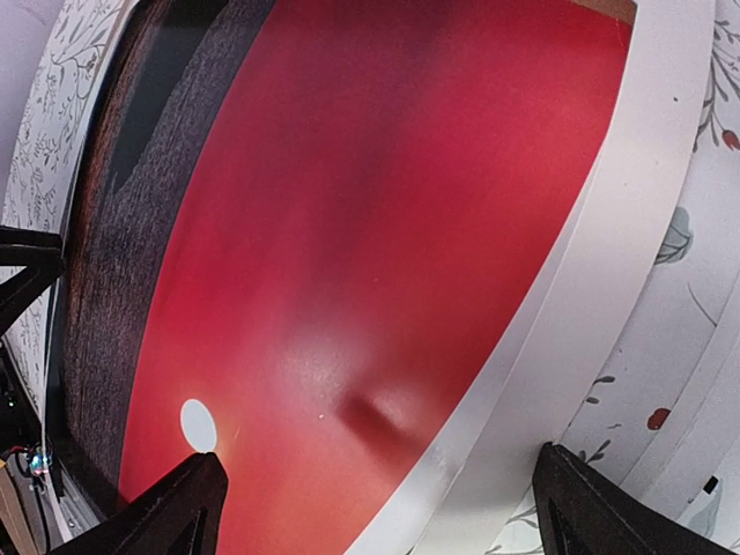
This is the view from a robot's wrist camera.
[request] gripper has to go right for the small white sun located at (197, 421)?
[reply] No.
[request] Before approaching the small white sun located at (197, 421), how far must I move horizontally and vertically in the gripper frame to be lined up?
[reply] 7.7 centimetres to the left; 3.4 centimetres down.
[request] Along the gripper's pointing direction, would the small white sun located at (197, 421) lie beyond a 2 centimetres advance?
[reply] Yes.
